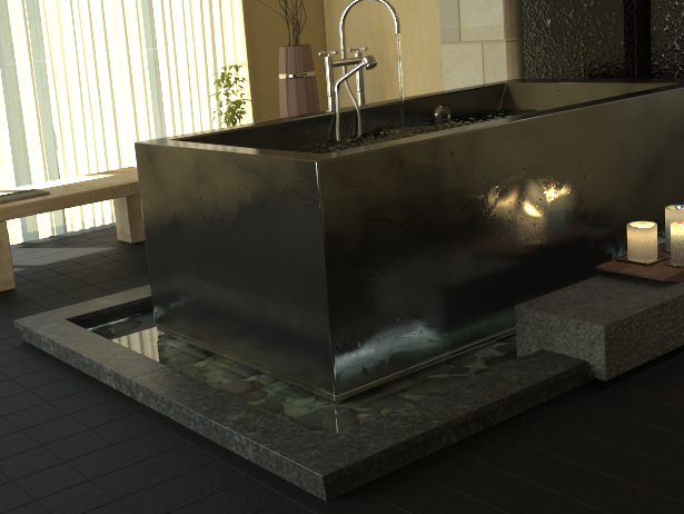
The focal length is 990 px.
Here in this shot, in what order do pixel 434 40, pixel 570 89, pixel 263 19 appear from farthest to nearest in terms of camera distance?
pixel 263 19
pixel 434 40
pixel 570 89

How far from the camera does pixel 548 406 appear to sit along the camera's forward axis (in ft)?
9.52

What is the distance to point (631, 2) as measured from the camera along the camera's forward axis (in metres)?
4.69

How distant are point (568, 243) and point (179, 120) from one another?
320 centimetres

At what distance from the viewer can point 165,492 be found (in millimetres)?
2515

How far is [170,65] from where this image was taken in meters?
5.96

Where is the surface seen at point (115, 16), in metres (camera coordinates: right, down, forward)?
(-1.34, -1.42, 5.68)

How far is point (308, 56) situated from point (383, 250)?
298 cm

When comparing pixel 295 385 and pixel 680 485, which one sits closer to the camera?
pixel 680 485

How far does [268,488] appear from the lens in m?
2.50

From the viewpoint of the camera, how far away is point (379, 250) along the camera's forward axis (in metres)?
2.98

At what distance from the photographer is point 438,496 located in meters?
2.42

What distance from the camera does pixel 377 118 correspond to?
4214 millimetres

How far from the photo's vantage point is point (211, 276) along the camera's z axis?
11.0 feet

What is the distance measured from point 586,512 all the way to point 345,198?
3.51 feet

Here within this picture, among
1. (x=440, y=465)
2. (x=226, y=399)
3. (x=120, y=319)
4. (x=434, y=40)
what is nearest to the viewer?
(x=440, y=465)

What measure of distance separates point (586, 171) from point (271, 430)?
1.61 m

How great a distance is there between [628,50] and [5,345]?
3122 mm

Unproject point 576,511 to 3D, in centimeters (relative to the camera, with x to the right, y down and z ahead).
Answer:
(53, 58, 233)

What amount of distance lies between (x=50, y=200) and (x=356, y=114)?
1573 millimetres

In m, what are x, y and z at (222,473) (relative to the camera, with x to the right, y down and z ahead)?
(-0.31, 0.57, 2.60)

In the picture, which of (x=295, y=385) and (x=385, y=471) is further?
(x=295, y=385)

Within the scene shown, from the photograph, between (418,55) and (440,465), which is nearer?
(440,465)
